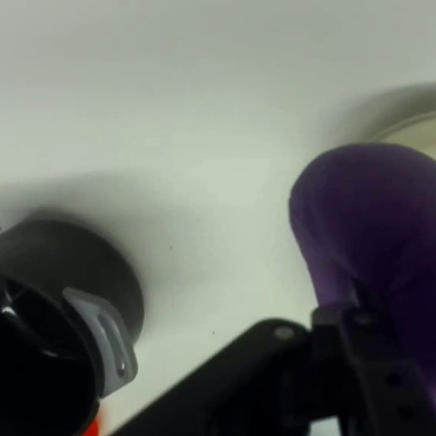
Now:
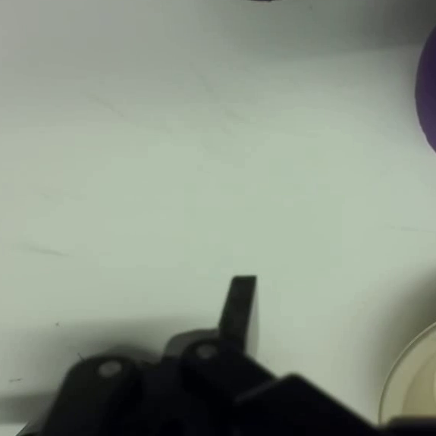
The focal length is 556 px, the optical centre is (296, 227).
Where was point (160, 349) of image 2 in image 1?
[85, 211]
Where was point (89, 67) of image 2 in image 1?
out of view
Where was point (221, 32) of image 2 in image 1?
out of view
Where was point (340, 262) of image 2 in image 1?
[272, 96]
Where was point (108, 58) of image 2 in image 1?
out of view
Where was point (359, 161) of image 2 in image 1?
out of view
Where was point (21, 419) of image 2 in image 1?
out of view
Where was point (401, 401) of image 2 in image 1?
hidden
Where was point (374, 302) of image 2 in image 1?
[310, 141]
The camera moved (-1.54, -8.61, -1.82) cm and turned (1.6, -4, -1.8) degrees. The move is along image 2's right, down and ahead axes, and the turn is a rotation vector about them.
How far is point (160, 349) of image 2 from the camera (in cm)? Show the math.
In image 1: (85, 211)
Lens distortion: small
With the camera's turn undone = (85, 211) rotated by (-1.6, 4, 1.8) degrees = (129, 221)
Shift in y = 221 - 349 = -128 px
Pixels from centre = 221 - 227 = -6 px
Depth = (focal length × move down - pixels from centre × move ahead) / shift = (556 × (-8.61) - (-6) × (-1.82)) / (-128) = (-4787.16 - 10.92) / (-128) = -4798.08 / (-128) = 37.5 cm
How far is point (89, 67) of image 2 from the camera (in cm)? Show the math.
In image 1: out of view, so can't triangulate
Depth by eye ≈ 30.9 cm
